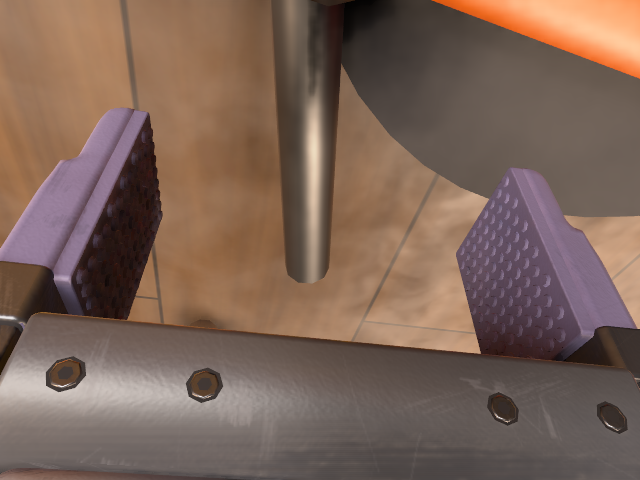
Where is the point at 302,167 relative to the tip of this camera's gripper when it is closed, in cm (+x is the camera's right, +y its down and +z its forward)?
(-0.7, -1.0, 1.9)

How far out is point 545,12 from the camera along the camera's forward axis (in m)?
0.108

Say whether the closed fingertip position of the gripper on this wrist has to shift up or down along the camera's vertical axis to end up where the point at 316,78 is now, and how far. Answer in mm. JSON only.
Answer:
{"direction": "up", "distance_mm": 31}

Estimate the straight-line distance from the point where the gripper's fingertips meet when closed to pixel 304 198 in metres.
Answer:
0.030

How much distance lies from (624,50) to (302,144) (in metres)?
0.089

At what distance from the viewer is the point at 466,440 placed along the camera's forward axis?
0.062m

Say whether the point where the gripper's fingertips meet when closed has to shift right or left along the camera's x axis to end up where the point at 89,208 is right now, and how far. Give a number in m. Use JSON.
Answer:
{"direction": "left", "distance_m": 0.046}

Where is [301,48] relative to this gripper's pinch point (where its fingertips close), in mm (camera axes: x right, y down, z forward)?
(-6, -37, -11)

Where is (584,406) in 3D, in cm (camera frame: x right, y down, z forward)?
(4.1, 2.5, 6.9)

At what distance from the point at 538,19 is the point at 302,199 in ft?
0.287

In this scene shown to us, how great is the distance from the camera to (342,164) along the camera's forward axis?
0.703ft

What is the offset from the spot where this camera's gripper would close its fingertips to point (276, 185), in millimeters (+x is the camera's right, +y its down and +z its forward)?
(-23, -13, 94)

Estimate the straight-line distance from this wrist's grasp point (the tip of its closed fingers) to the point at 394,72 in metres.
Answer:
0.048

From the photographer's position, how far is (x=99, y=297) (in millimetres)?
91

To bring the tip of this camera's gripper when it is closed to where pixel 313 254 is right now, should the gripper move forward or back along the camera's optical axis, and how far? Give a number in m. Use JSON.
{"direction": "forward", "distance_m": 0.053}

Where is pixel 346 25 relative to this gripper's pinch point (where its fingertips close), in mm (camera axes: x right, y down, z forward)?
(6, -50, 3)

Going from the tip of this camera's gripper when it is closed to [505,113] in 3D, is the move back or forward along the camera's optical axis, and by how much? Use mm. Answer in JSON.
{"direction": "forward", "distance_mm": 23}

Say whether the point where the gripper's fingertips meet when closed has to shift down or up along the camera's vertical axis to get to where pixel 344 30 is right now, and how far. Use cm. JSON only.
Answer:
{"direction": "up", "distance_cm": 4.9}

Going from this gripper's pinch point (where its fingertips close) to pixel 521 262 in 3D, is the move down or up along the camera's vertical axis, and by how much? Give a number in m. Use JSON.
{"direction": "down", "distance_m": 0.019}
